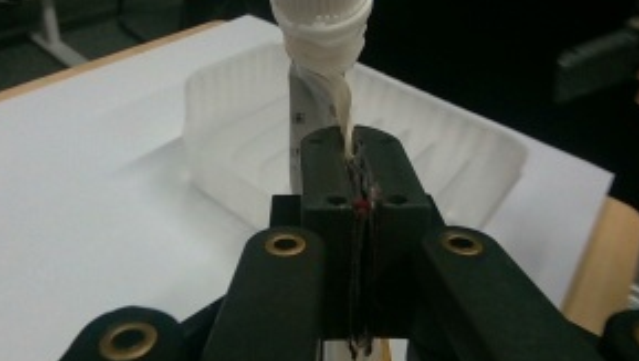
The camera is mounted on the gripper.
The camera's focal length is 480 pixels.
pixel (x=434, y=21) camera depth	1045 mm.
real distance the pouch at (x=319, y=96) to pixel (x=436, y=160)	304 mm.
distance camera to the pouch at (x=319, y=96)	99 mm.
foreground pick, pixel (x=436, y=160) vs pixel (x=317, y=125)	Pixel (x=317, y=125).
